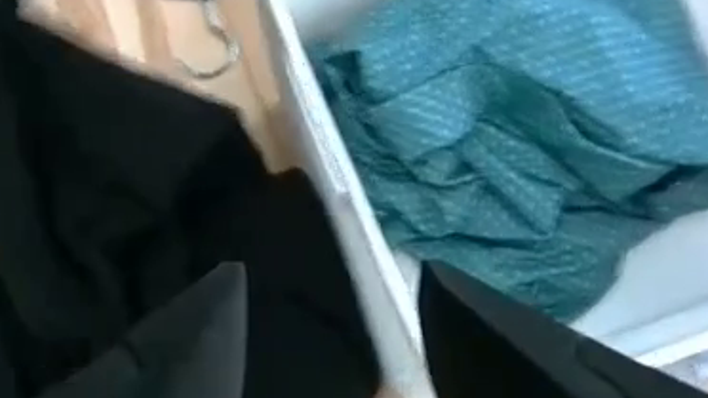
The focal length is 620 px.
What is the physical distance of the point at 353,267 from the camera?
14.69 inches

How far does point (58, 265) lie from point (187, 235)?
86mm

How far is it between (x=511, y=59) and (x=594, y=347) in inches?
12.97

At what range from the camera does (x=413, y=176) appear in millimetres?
419

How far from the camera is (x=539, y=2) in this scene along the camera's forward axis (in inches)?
15.03

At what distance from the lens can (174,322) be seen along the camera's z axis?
0.077 meters

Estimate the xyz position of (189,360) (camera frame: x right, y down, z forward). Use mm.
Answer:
(-19, 18, 69)

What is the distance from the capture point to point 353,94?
397 millimetres

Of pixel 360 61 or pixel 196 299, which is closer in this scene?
pixel 196 299

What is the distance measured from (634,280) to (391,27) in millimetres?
244

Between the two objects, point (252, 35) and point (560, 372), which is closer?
point (560, 372)

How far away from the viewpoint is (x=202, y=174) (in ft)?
1.299

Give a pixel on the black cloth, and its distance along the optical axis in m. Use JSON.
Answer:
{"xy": [78, 212], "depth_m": 0.382}

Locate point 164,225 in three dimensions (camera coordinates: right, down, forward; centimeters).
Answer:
(-12.3, 1.7, 39.1)

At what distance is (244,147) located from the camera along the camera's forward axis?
1.352ft

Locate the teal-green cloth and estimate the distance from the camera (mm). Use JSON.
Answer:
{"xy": [537, 136], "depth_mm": 411}

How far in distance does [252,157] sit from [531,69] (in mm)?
185

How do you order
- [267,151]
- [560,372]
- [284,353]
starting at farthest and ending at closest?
[267,151] → [284,353] → [560,372]

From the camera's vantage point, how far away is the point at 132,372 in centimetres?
6.5
